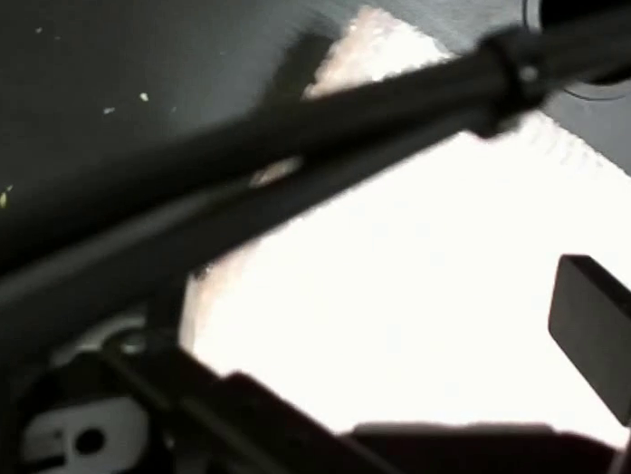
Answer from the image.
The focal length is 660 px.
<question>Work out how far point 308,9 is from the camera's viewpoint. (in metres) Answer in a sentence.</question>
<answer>Looking through the camera, point 308,9 is about 0.304 m away.</answer>
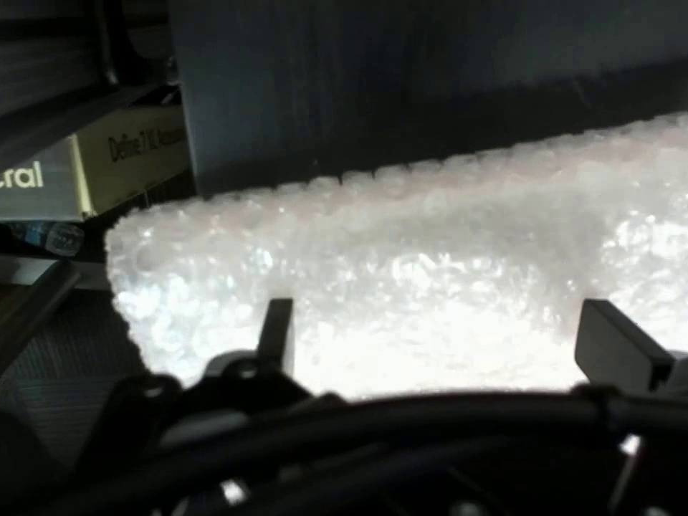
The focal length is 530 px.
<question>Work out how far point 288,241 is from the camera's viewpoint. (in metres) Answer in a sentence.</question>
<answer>Looking through the camera, point 288,241 is about 0.162 m away.</answer>
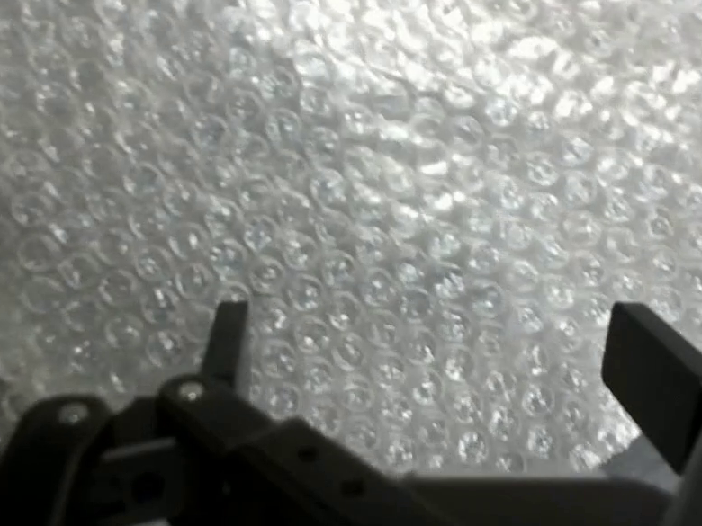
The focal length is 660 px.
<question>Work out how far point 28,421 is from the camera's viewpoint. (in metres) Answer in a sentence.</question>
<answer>Looking through the camera, point 28,421 is about 0.103 m away.</answer>
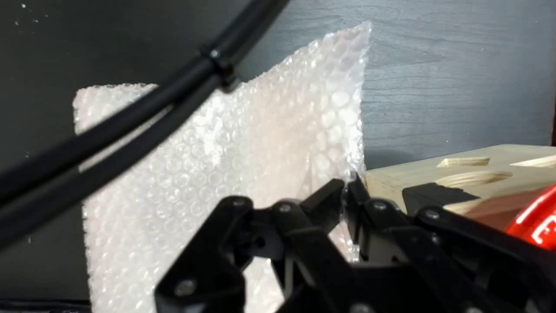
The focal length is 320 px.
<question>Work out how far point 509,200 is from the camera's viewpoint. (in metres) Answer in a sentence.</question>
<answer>Looking through the camera, point 509,200 is about 0.166 m away.</answer>
